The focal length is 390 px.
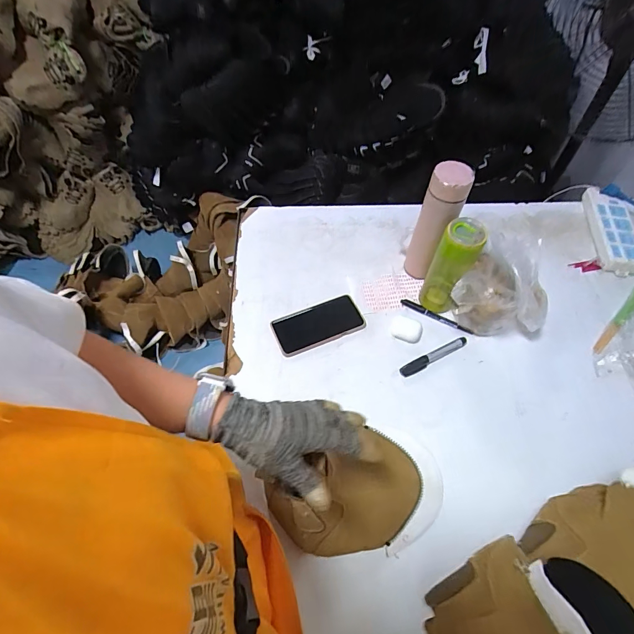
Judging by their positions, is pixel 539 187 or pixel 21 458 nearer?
pixel 21 458

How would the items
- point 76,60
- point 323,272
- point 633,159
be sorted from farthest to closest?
point 76,60
point 633,159
point 323,272

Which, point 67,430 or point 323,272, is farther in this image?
point 323,272

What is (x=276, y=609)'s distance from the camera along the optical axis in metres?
0.378

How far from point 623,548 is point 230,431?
0.439m

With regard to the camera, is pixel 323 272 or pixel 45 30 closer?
pixel 323 272

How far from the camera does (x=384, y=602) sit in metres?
0.499

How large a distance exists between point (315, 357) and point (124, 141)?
176.3 cm

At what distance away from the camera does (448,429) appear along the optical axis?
62.9cm

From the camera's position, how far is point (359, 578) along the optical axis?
20.19 inches

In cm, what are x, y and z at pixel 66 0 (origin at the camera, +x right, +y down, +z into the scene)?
(-96.9, -122.7, 150.0)

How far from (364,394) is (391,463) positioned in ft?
0.408

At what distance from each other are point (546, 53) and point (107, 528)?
1.853 meters

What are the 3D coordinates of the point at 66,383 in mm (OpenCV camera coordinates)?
(-137, 37, 212)

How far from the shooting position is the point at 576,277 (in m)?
0.814

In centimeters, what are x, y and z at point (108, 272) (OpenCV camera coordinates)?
(-89.5, -18.9, 166.1)

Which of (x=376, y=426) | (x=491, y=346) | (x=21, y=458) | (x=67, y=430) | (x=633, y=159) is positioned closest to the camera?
(x=21, y=458)

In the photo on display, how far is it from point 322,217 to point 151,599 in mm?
783

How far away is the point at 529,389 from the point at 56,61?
1986mm

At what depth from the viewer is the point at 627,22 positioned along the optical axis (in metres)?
0.915

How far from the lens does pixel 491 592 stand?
0.420m

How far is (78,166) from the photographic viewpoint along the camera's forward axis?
1.806 m

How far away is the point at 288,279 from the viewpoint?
2.598ft
